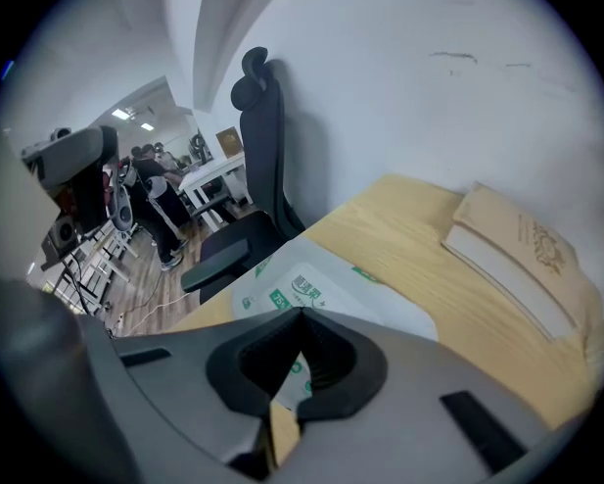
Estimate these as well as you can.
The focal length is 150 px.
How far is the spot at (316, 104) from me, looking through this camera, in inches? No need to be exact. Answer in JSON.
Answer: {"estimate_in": 14}
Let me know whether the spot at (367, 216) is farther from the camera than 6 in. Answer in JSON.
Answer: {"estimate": true}
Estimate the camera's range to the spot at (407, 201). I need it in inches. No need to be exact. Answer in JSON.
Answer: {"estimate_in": 9}
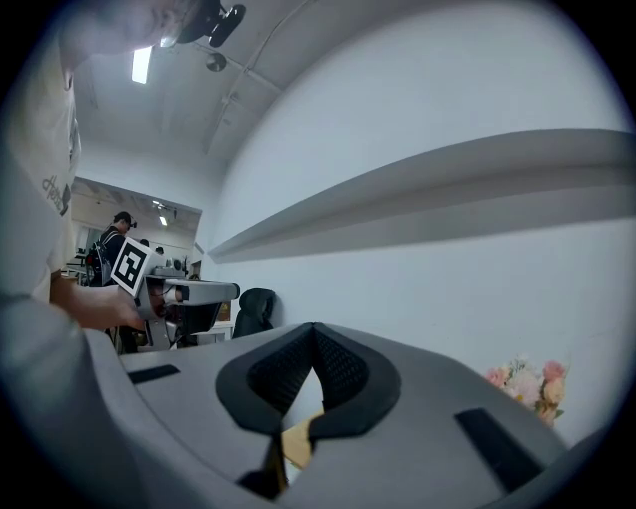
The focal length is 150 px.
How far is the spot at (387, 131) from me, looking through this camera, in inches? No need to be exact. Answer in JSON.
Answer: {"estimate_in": 13}
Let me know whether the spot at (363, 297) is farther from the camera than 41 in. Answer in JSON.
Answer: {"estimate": false}
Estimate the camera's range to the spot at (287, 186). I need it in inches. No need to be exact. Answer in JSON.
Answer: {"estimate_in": 24}
